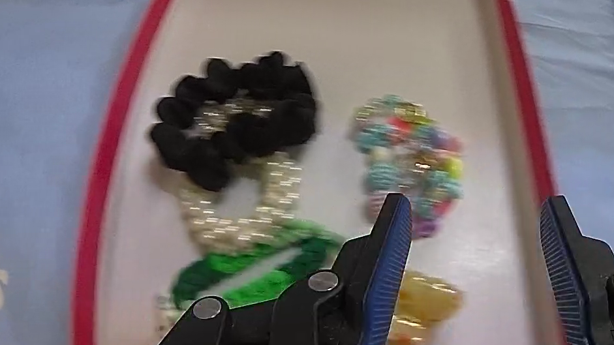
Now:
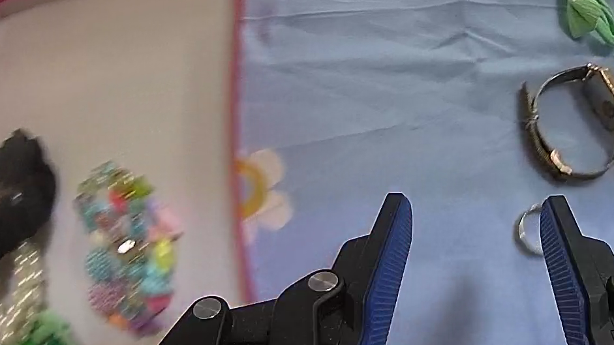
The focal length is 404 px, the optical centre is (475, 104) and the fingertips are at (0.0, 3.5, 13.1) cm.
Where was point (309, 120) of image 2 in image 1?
[546, 93]
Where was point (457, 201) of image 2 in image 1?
out of view
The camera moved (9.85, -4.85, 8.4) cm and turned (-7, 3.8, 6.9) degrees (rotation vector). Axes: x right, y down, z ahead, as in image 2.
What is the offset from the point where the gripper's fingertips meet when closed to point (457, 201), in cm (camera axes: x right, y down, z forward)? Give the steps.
Match in image 1: out of view, so can't triangulate
Estimated depth ≈ 17.2 cm
Right of the camera = (x - centre x) · depth / focal length = (457 - 475) · 17.2 / 404 = -0.8 cm
Down from the camera = (y - centre y) · depth / focal length = (201 - 104) · 17.2 / 404 = 4.1 cm
Offset = (right, down, depth) - fingertips = (-0.8, 4.1, 17.2) - (0.0, 3.5, 13.1) = (-0.8, 0.6, 4.1) cm
If I closed now, would that point be between the fingertips? no
